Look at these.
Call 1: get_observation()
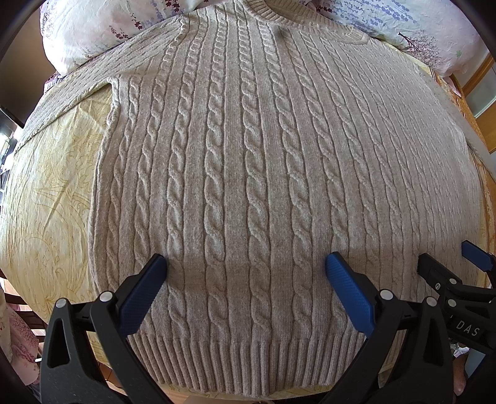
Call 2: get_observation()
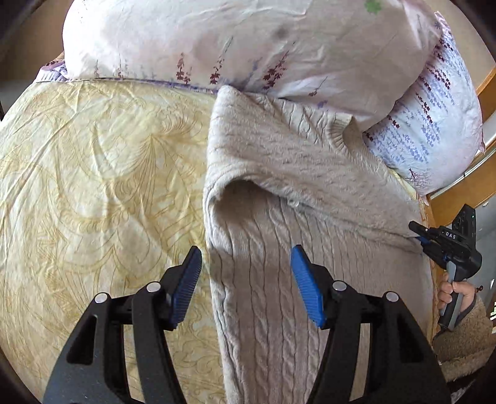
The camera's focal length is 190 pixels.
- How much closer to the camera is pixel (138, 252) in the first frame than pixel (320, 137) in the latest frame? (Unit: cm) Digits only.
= 16.0
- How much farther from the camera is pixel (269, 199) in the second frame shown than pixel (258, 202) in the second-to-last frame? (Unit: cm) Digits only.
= 6.6
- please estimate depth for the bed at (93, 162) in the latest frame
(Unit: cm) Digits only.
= 13.1
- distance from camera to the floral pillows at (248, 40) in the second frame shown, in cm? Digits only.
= 14.6
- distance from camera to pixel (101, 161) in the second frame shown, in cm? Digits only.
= 13.5
